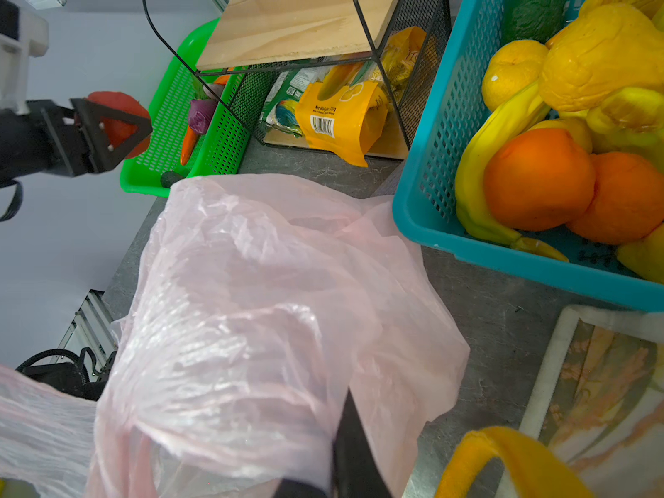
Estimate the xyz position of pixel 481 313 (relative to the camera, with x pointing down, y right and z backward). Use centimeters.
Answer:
(6.1, 15.2, -28.7)

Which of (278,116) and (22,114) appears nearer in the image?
(22,114)

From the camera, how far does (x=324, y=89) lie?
0.368 m

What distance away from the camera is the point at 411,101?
0.315 m

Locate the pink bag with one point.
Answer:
(256, 302)

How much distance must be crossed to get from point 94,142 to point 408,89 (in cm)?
33.0

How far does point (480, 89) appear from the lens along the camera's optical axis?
0.316 meters

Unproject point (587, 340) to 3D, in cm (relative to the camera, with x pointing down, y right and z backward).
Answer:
(7.1, 21.1, -23.4)

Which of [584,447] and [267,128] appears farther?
[267,128]

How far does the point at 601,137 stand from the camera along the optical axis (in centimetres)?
24.7

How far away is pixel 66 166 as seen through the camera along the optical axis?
0.276m

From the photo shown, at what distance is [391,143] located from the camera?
0.374 meters

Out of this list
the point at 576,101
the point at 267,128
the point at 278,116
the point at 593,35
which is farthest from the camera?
the point at 267,128

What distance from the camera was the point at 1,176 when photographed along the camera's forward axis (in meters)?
0.254

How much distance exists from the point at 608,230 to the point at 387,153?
9.40 inches

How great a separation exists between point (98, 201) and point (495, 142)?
757 millimetres

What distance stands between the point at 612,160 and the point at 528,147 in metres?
0.067

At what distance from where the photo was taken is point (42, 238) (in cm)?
56.4
